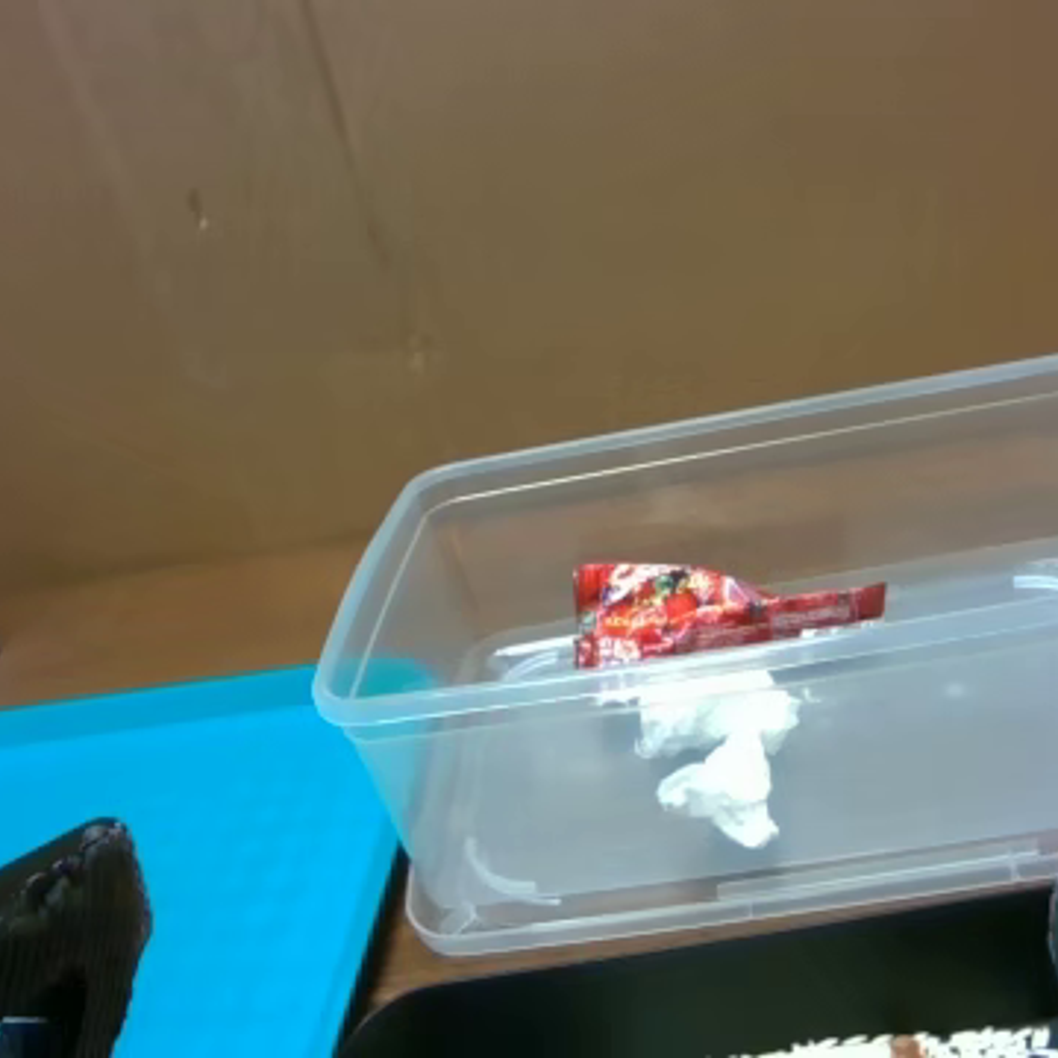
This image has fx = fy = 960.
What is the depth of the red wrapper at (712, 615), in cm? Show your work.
True span ≈ 12.9 cm
Edges: (580, 615), (880, 615)
Apparent span = 880 - 580 = 300 px
Depth = focal length · true span / apparent span = 960 · 12.9 / 300 = 41.3 cm
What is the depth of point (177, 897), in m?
0.368
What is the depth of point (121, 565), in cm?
68.3
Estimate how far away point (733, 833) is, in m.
0.303
